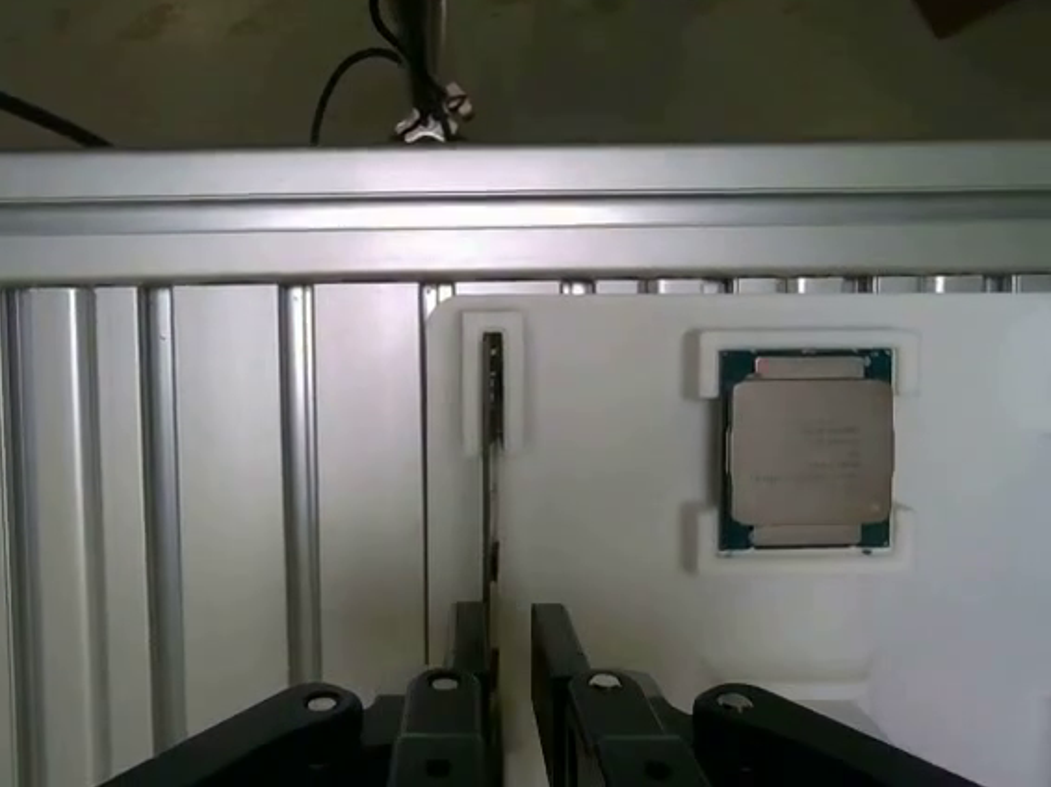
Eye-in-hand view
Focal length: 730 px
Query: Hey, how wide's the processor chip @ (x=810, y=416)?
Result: About 0.043 meters.
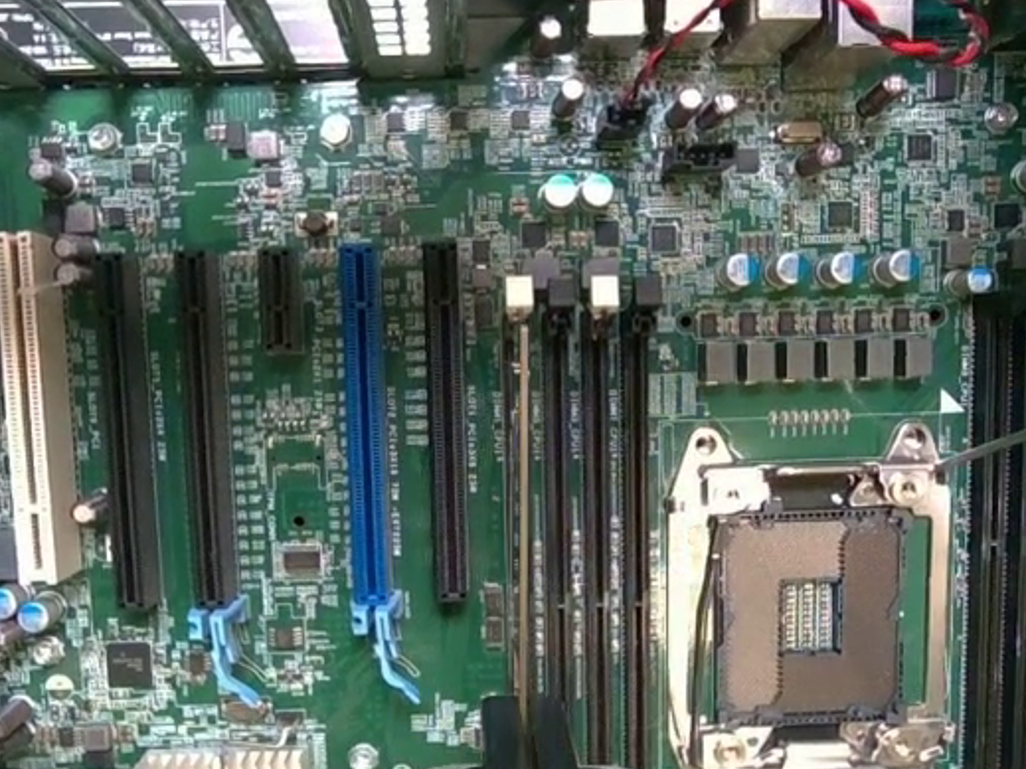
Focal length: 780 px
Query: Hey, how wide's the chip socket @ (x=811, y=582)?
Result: About 0.048 meters.
